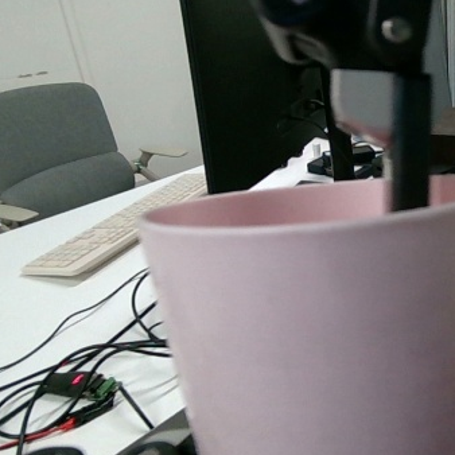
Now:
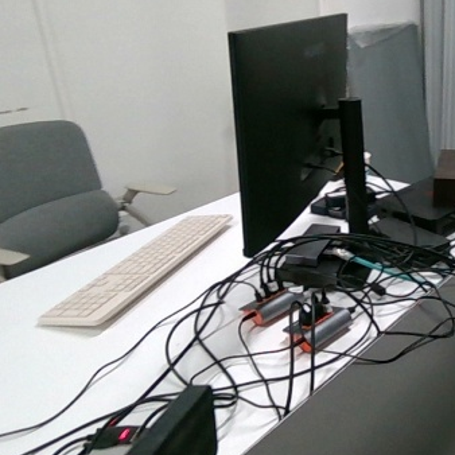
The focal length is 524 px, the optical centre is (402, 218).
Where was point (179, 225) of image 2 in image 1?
[174, 182]
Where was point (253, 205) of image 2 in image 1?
[216, 151]
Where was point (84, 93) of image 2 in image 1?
[102, 57]
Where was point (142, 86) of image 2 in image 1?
[160, 51]
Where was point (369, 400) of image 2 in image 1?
hidden
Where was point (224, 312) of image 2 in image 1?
hidden
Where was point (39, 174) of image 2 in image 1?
[54, 135]
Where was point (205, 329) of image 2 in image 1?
hidden
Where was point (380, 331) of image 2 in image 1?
hidden
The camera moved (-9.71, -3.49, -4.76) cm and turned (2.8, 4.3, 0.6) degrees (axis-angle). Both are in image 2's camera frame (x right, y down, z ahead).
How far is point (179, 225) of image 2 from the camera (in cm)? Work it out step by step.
Same point in image 1: (174, 182)
Lens distortion: small
Without the rotation = (174, 182) rotated by (-2.8, -4.3, -0.6) degrees = (126, 210)
Parallax in x = 126 - 179 = -53 px
Pixels from centre = 126 - 402 = -276 px
Depth = (focal length * move right - pixels from centre * move ahead) / parallax = (524 * (-9.71) - (-276) * (-4.76)) / (-53) = (-5088.04 - 1313.76) / (-53) = -6401.8 / (-53) = 120.8 cm
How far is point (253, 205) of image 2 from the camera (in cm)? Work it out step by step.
Same point in image 1: (216, 151)
Lens distortion: small
Without the rotation = (216, 151) rotated by (-2.8, -4.3, -0.6) degrees = (171, 177)
Parallax in x = 171 - 253 = -82 px
Pixels from centre = 171 - 402 = -231 px
Depth = (focal length * move right - pixels from centre * move ahead) / parallax = (524 * (-9.71) - (-231) * (-4.76)) / (-82) = (-5088.04 - 1099.56) / (-82) = -6187.6 / (-82) = 75.5 cm
